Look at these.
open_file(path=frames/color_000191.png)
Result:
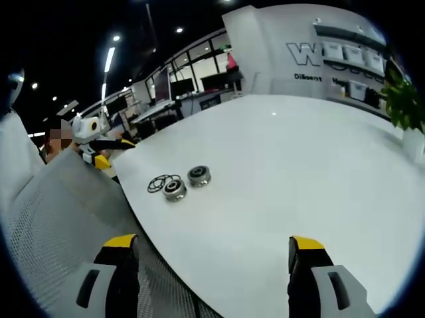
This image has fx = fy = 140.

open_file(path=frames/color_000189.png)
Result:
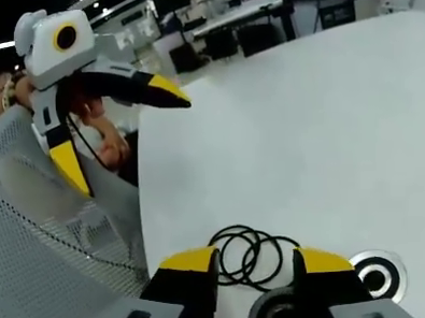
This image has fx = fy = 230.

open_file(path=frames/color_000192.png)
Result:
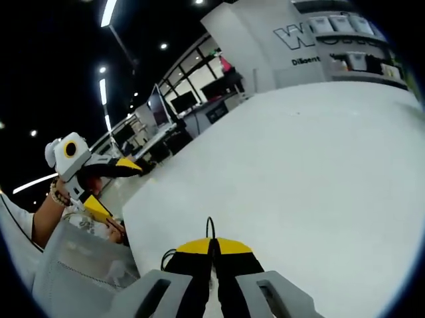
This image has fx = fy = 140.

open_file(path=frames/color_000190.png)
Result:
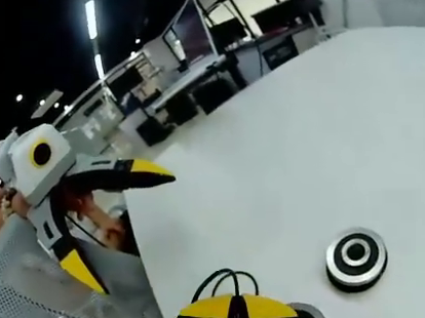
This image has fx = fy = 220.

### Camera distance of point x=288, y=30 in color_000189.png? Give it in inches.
That's 25.4in.

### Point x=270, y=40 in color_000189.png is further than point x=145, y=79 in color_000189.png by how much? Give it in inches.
About 82.3in further away.

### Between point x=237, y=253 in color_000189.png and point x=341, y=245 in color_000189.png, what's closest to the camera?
Point x=341, y=245 in color_000189.png is closer to the camera.

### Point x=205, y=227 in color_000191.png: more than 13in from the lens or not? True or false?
False

